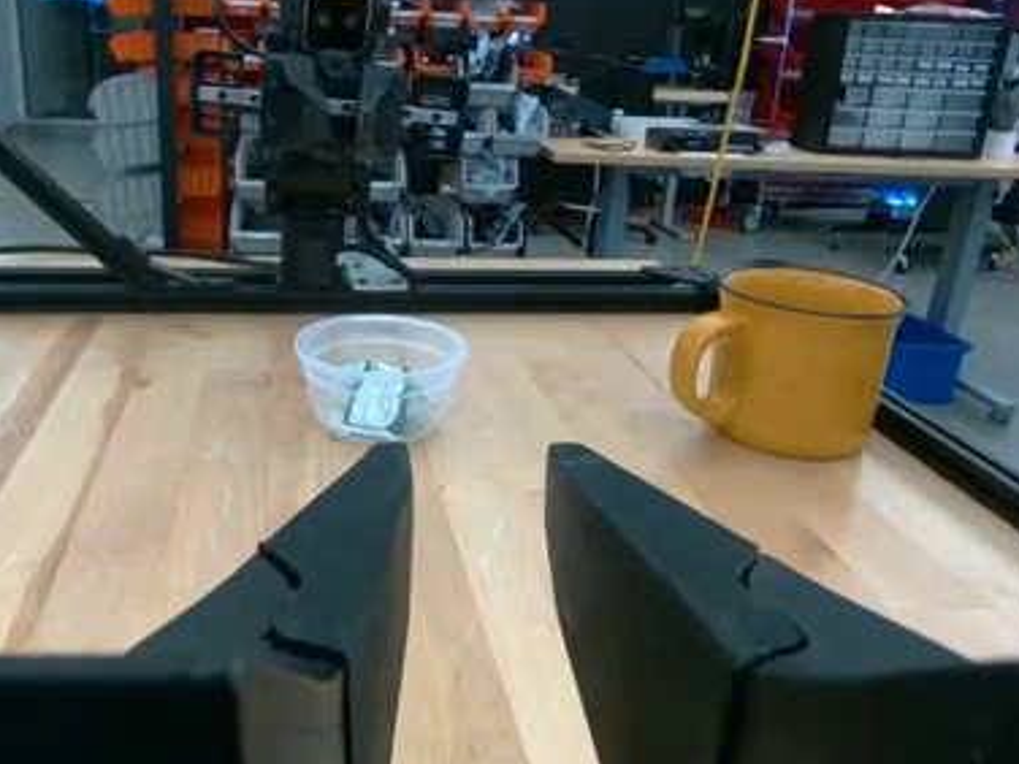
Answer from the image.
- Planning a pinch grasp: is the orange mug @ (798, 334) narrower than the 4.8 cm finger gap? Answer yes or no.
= No
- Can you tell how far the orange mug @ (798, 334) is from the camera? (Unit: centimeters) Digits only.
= 50.0
